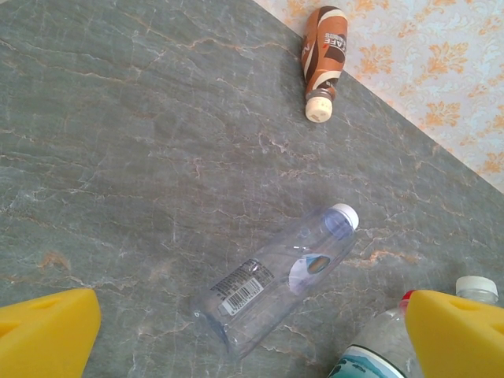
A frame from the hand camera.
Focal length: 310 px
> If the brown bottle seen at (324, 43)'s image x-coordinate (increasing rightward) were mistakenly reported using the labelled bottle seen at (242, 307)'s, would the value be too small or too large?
Too small
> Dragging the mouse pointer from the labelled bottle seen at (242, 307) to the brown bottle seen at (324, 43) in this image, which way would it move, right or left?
Right
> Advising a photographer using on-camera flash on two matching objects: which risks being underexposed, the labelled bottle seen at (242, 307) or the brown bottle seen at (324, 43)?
The brown bottle
